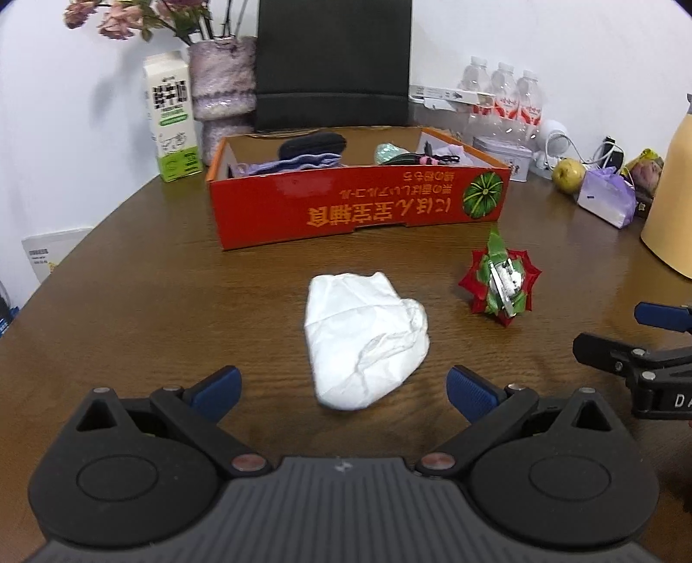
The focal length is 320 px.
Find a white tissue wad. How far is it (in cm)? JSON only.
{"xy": [366, 337], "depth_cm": 19.4}
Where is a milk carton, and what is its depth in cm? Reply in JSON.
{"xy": [167, 75], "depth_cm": 38.0}
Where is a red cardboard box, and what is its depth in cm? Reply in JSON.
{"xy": [289, 206], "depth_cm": 28.4}
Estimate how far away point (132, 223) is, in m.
0.358
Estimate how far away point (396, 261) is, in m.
0.286
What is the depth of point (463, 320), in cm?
22.7
